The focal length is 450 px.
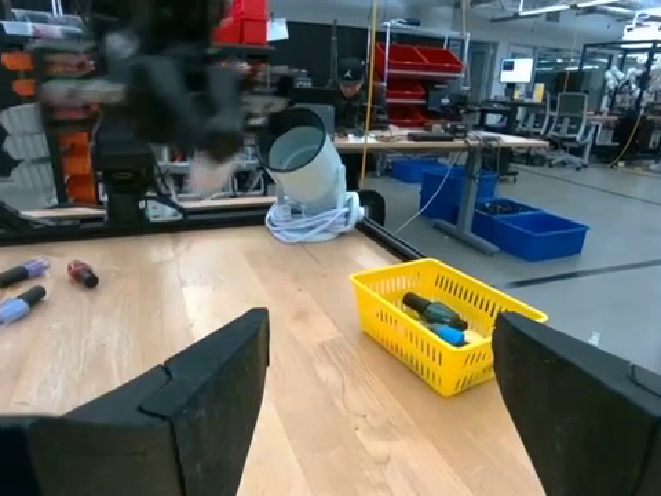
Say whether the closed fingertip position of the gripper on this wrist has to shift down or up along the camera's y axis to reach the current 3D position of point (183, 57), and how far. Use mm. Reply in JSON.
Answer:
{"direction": "up", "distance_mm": 154}

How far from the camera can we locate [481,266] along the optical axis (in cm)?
269.5

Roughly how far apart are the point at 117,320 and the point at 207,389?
0.435 meters

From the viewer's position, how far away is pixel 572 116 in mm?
4982

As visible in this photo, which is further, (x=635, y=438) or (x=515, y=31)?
(x=515, y=31)

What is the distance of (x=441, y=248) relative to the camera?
2949 millimetres

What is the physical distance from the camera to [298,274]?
574 mm

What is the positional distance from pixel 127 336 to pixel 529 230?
308.6 cm

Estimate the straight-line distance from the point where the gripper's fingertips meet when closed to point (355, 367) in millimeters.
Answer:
298

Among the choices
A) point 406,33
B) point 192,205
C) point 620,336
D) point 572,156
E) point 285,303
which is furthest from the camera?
point 572,156

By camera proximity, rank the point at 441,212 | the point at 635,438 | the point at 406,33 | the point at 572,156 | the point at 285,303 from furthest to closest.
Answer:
the point at 572,156, the point at 406,33, the point at 441,212, the point at 285,303, the point at 635,438

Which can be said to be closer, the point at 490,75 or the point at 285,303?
the point at 285,303

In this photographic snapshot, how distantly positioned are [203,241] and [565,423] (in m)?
0.645

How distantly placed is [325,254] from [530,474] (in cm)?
40.5

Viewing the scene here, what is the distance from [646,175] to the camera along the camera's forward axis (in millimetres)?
5257

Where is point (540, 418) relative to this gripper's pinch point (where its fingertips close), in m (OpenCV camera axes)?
(0.028, 0.013, -0.025)

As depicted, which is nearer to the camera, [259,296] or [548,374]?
[548,374]

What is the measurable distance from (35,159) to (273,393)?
2528 mm

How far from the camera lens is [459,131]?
2804 mm

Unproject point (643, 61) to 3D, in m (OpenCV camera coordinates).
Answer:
(3.434, -2.045, 4.833)

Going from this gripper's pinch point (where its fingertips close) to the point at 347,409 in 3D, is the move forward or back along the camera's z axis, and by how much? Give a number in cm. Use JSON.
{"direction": "forward", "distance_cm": 23.4}

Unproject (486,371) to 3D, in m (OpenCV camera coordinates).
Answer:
(0.128, 0.101, 0.364)

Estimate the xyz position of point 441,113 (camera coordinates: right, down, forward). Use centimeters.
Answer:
(88.5, -107.2, 356.1)

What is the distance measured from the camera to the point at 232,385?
79mm

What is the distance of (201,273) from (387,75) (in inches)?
172.84

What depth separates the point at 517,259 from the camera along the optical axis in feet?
9.203

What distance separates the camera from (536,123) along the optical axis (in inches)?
200.32
